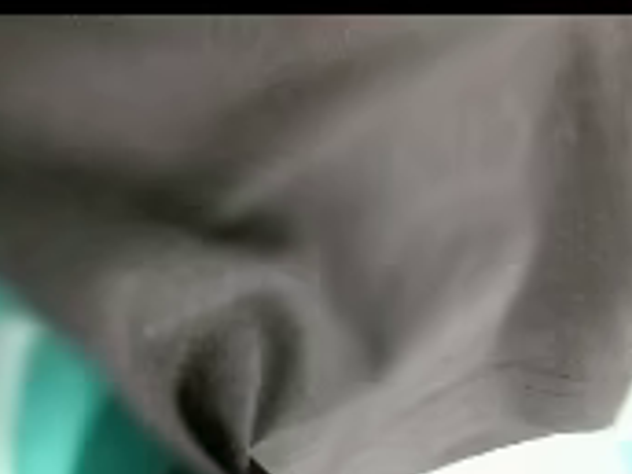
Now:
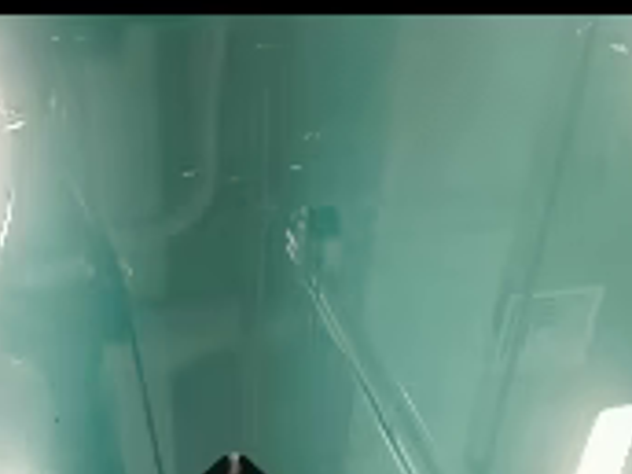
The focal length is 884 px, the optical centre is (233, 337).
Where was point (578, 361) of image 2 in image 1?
out of view
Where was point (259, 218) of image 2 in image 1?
out of view
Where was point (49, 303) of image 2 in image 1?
out of view
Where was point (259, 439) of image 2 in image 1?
out of view
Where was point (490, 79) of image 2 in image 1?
out of view
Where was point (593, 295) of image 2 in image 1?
out of view
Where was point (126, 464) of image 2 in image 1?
out of view
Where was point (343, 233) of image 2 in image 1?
out of view
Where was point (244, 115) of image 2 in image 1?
out of view
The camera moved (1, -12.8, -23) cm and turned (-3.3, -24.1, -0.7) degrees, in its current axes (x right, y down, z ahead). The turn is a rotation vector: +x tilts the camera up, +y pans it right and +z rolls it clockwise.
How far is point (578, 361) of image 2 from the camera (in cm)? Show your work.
In image 1: out of view, so can't triangulate
Depth by eye ≈ 36.2 cm
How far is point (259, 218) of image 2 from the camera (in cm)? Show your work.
In image 1: out of view, so can't triangulate
Depth by eye ≈ 30.0 cm
